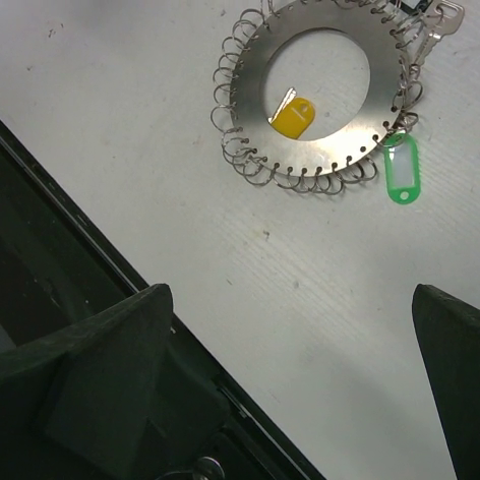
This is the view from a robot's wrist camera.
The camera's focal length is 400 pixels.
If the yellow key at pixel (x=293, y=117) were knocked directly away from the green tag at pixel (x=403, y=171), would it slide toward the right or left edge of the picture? Left.
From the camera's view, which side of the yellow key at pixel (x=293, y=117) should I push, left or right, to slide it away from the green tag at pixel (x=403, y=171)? Right.
